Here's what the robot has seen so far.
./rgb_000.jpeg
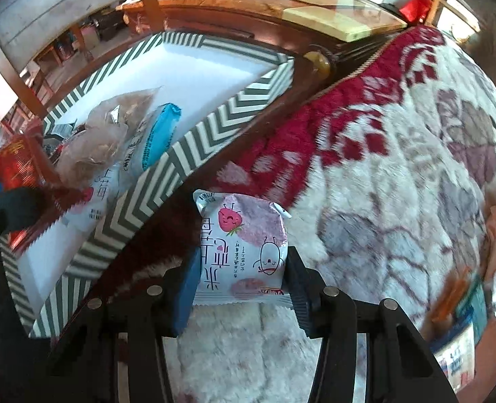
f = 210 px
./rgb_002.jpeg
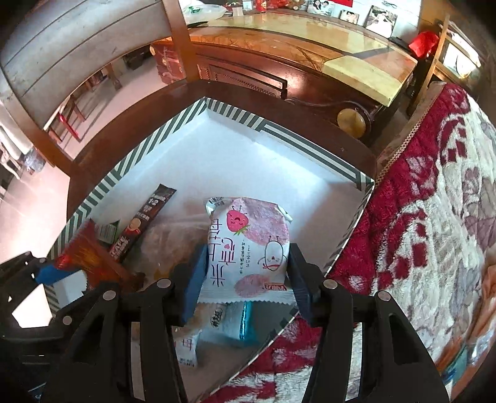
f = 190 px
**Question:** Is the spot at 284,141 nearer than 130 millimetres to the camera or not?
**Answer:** No

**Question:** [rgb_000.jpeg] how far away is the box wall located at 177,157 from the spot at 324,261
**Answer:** 116 millimetres

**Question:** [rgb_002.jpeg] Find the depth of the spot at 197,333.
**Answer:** 103 millimetres

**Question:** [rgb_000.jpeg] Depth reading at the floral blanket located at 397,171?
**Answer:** 161 millimetres

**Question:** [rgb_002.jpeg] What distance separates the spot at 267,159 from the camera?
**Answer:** 198 millimetres

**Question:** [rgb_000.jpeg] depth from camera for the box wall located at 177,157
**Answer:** 120 millimetres

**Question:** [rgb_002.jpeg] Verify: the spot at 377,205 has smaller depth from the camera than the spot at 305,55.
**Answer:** Yes

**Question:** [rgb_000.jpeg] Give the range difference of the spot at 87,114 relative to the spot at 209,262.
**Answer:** 85 millimetres

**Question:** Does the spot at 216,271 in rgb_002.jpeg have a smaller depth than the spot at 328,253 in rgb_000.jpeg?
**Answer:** Yes

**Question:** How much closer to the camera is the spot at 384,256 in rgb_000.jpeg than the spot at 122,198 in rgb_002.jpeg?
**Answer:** 63 millimetres

